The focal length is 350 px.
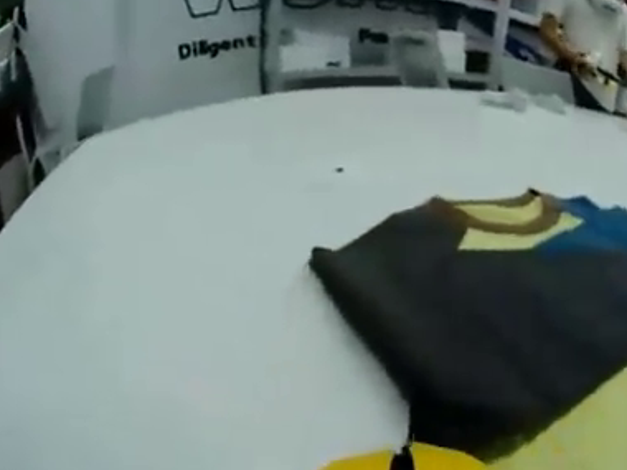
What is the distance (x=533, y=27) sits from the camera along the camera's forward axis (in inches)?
94.68

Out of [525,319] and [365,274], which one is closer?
[525,319]

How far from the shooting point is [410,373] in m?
0.141

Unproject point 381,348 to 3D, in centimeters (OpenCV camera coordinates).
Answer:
(3.2, 5.4, 15.9)

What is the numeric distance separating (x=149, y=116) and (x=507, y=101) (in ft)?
7.282

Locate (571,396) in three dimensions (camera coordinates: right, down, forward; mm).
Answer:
(117, 73, 116)

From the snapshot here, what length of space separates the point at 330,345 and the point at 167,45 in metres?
2.503

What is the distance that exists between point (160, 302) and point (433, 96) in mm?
813

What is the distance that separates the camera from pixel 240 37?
2140mm

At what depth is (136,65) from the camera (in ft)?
6.429

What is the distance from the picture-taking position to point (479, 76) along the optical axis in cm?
203.0

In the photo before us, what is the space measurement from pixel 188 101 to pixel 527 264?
8.103 feet

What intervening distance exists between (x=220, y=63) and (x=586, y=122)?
86.45 inches

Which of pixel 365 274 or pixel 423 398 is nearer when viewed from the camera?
pixel 423 398

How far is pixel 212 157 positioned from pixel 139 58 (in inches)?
85.30

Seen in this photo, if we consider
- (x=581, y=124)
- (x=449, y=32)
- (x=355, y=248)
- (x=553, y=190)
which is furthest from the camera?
(x=449, y=32)

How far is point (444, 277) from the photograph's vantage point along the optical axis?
19.6cm

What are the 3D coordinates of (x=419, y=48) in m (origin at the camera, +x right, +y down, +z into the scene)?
(0.389, -0.792, 1.268)

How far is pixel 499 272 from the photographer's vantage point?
7.75 inches

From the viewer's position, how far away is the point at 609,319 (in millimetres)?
151

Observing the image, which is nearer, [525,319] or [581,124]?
[525,319]

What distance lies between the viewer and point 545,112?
79.0 cm

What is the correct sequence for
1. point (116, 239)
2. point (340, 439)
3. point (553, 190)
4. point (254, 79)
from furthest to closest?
point (254, 79) → point (553, 190) → point (116, 239) → point (340, 439)
